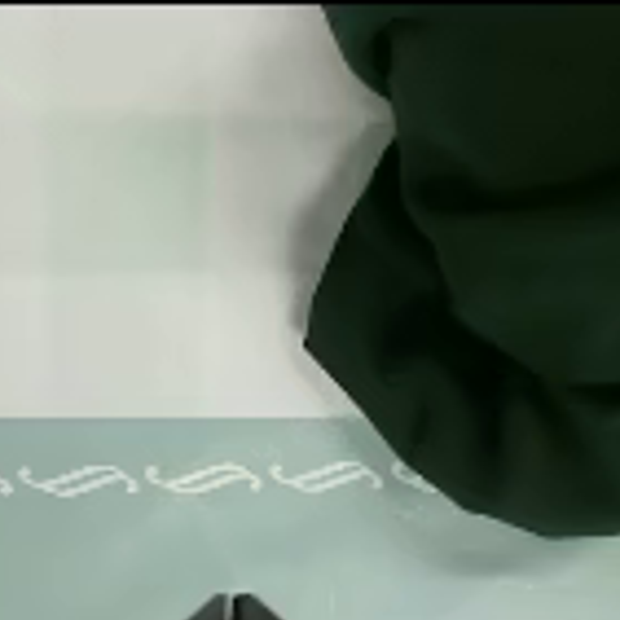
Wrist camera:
Does point (503, 261) appear closer to the camera than point (353, 591) in this picture?
(1) Yes
(2) No
(1)

Range to point (32, 230)?
(1) 14 cm
(2) 27 cm
(2)

What's the distance from my viewpoint to point (195, 538)?
(1) 21 cm
(2) 31 cm
(2)

Give the 3D distance separating point (371, 569) and point (54, 72).
(1) 18 cm
(2) 6 cm
(3) 31 cm
(4) 10 cm
(1)

What is the Euclidean distance between point (195, 538) and point (32, 230)?
(1) 11 cm
(2) 17 cm
(1)

